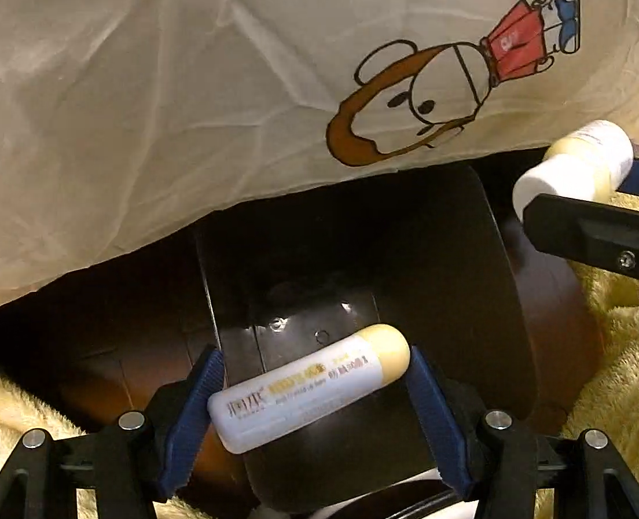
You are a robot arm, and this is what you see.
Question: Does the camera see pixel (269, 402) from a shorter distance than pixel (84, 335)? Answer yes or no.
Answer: Yes

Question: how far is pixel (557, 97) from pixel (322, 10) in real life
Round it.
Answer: 0.15m

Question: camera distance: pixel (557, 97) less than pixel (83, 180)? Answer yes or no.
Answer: No

